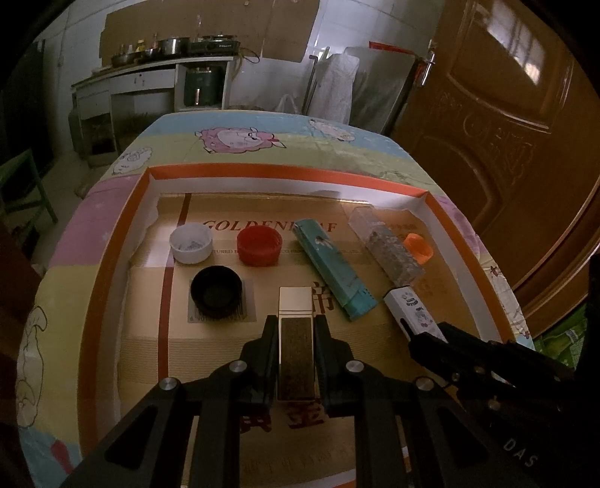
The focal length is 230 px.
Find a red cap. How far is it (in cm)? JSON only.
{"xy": [259, 243], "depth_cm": 15.3}
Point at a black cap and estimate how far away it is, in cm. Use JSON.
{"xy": [215, 288], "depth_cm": 12.7}
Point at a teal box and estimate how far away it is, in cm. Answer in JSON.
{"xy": [347, 287], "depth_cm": 14.3}
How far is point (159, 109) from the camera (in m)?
1.202
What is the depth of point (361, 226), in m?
0.191
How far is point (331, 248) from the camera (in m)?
0.160
